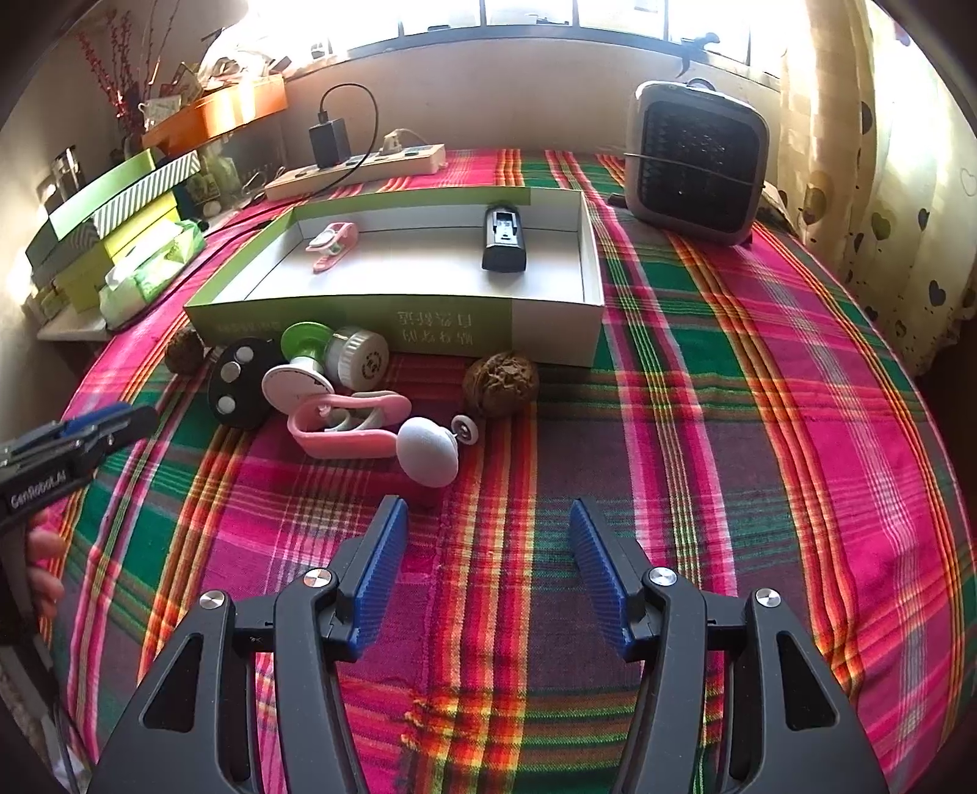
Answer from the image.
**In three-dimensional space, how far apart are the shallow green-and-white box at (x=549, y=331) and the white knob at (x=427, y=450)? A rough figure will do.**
around 7 centimeters

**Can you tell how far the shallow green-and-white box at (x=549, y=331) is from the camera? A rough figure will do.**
around 15 centimeters

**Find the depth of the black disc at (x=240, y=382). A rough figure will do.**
around 15 centimeters

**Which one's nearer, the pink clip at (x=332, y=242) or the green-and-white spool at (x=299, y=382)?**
the green-and-white spool

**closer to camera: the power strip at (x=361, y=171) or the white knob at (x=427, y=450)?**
the white knob

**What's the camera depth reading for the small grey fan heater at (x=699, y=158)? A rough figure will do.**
around 20 centimeters

